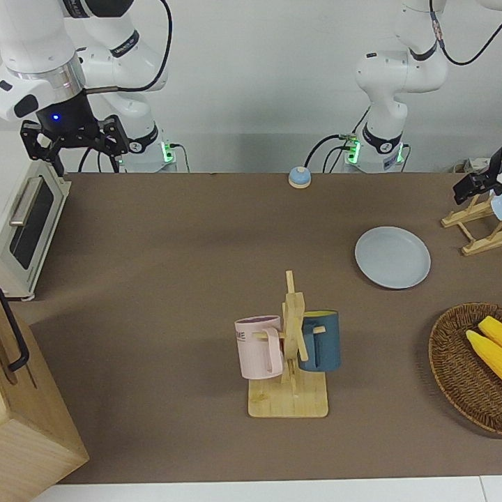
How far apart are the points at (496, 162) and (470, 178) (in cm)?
4.9
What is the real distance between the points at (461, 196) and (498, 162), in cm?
9.2
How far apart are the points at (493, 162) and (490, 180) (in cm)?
3.7
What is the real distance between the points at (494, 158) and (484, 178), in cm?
4.2
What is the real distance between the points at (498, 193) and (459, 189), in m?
0.121
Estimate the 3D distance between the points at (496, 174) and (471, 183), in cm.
4.2
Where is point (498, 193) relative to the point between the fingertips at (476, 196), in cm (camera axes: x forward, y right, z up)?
-0.2, 4.4, 0.6
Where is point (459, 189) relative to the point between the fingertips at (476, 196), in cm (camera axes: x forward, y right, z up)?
-5.9, -6.2, 0.5
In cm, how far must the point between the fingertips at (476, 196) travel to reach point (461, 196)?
9.7
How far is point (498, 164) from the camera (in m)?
0.761
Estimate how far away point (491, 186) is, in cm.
81.3
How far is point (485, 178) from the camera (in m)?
0.802
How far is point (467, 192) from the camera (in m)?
0.813
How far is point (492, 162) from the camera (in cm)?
77.9
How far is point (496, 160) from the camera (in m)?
0.769
